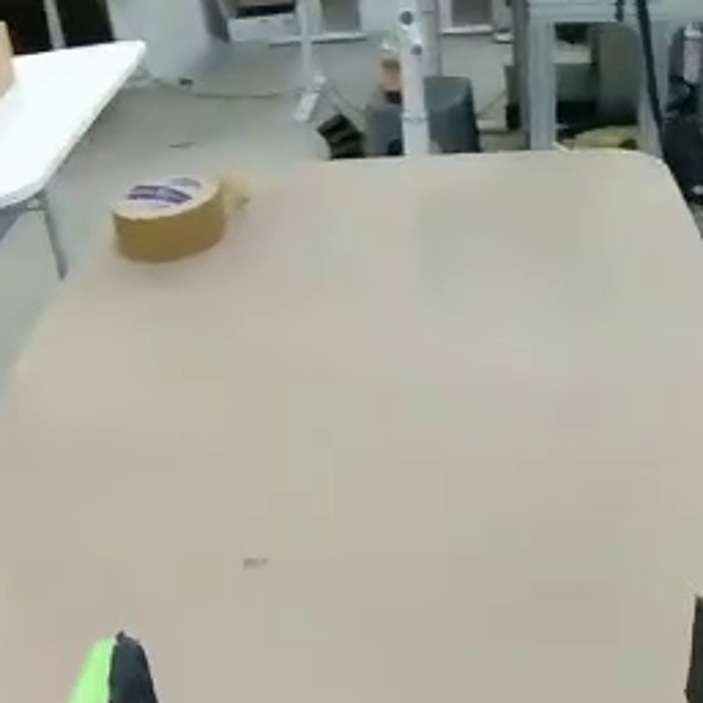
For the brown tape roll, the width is 0.110 metres.
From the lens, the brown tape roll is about 0.903 metres away.
